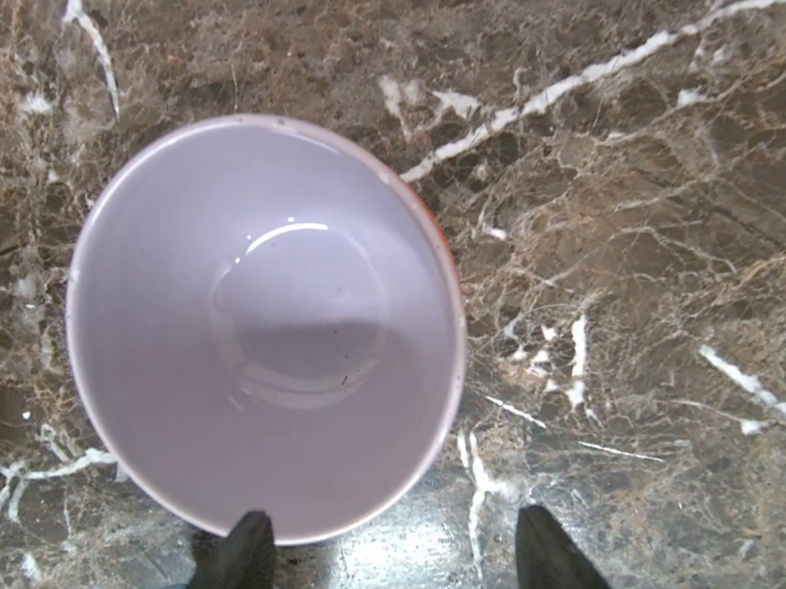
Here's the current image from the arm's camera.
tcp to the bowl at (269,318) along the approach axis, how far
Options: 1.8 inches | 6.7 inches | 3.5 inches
3.5 inches

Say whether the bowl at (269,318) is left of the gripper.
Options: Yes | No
Yes

